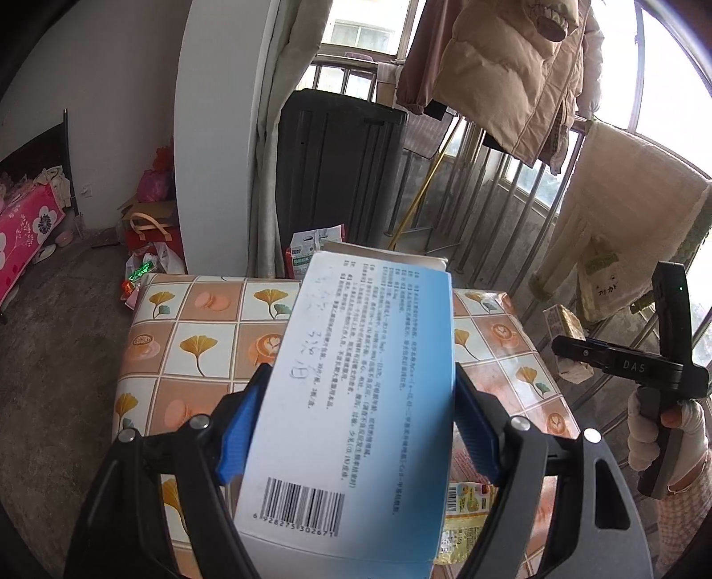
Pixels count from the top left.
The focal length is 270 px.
What is the distance between the camera and the table located at (187, 339) (m)? Answer: Approx. 0.315 m.
So how far is the blue-and-white carton located at (356, 379) from the table located at (187, 339) (m)? Answer: Approx. 0.318 m.
So how far away from us is the blue-and-white carton located at (356, 379) in this picture (m)? Answer: Approx. 0.093 m.
What depth would a depth sensor at the camera report for pixel (278, 161) (m)? Answer: Approx. 0.841 m.
Need to know if pixel (169, 387) is further from the camera than pixel (438, 477). Answer: Yep.
